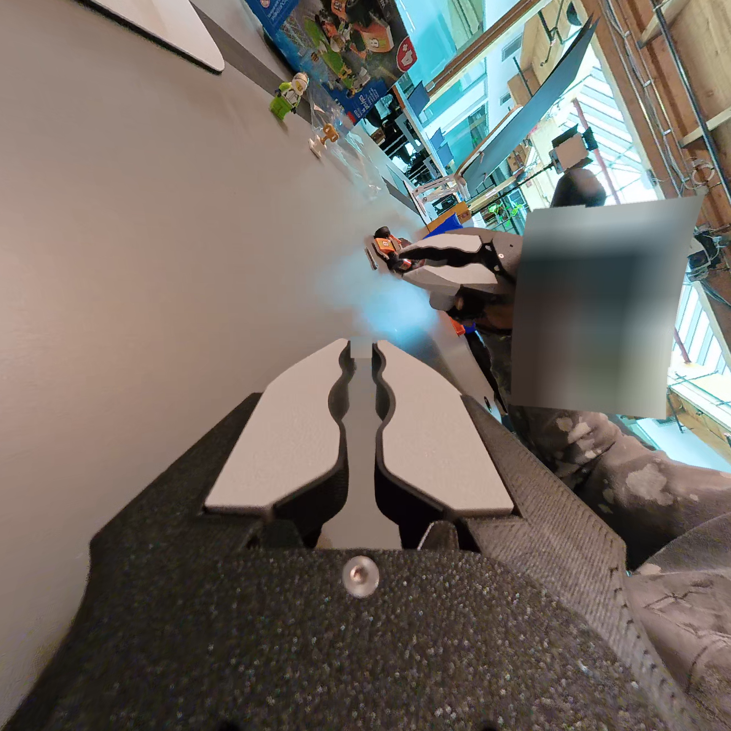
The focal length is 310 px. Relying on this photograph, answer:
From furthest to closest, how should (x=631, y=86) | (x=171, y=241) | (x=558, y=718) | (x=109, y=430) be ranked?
(x=631, y=86)
(x=171, y=241)
(x=109, y=430)
(x=558, y=718)

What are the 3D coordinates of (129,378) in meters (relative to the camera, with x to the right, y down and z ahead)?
(-0.082, 0.005, 0.106)

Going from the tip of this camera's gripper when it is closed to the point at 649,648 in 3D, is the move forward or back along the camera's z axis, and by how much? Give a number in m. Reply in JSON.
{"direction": "back", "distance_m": 0.098}

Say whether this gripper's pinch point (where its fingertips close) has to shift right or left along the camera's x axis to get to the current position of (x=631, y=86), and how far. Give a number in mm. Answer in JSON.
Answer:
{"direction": "right", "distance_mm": 3211}

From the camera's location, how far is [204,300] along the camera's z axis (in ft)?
0.48

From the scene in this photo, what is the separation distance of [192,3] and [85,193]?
0.905ft

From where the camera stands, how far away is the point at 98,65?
0.15 m

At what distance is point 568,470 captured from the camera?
16.24 inches

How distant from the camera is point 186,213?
158 millimetres

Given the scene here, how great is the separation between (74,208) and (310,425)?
123mm

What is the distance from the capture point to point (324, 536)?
148 millimetres

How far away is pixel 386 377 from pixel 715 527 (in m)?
0.40

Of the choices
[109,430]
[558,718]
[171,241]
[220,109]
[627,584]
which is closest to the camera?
[558,718]

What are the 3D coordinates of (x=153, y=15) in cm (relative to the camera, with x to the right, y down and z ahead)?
(-13.6, -22.5, 19.7)

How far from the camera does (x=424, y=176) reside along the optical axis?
476.2 centimetres

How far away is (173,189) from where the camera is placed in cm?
15.7

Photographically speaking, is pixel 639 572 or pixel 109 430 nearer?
pixel 109 430

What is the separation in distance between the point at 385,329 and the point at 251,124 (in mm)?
211

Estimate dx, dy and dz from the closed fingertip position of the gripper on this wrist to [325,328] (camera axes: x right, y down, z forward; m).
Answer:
(-0.028, -0.018, 0.081)

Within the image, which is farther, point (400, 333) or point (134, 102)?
point (400, 333)

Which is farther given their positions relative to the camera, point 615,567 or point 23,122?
point 23,122

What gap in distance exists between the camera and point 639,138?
381.7cm

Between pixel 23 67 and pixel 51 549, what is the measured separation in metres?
0.18

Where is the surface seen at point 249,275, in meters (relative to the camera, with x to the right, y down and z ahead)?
(-0.068, -0.053, 0.178)

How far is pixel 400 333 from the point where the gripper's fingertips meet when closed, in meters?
0.21

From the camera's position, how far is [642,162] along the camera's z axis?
3.93 m

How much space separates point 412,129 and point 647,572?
150.46 inches
